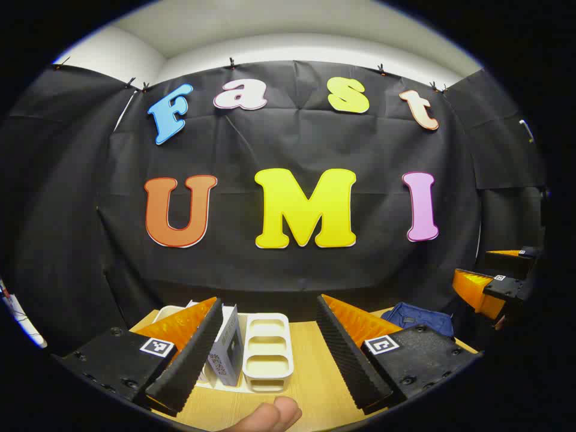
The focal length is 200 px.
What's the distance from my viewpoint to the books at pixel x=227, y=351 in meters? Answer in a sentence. The picture puts the books at pixel x=227, y=351 at a depth of 0.254 m.
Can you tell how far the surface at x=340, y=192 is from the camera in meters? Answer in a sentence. From the viewpoint of this photo, the surface at x=340, y=192 is 0.632 m away.
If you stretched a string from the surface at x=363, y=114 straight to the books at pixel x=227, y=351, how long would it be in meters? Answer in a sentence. The 3D distance between the surface at x=363, y=114 and the books at pixel x=227, y=351 comes to 0.951 m.
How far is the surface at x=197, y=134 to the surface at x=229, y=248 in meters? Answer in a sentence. From the surface at x=197, y=134 to the surface at x=229, y=248 it is 0.522 m.
